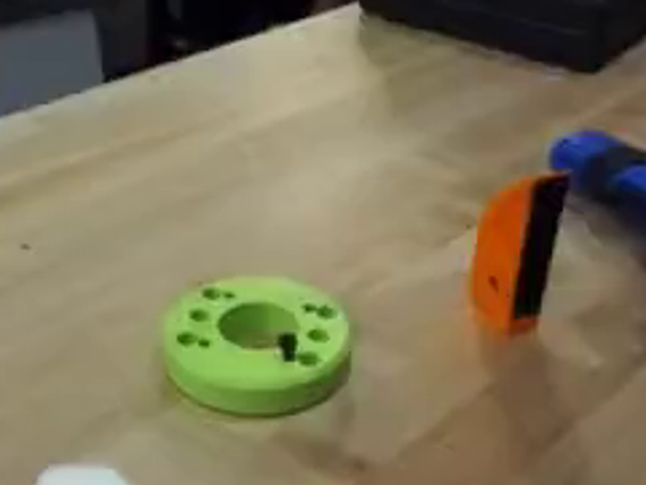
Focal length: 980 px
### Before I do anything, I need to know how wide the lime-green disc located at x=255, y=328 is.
8.5 centimeters wide.

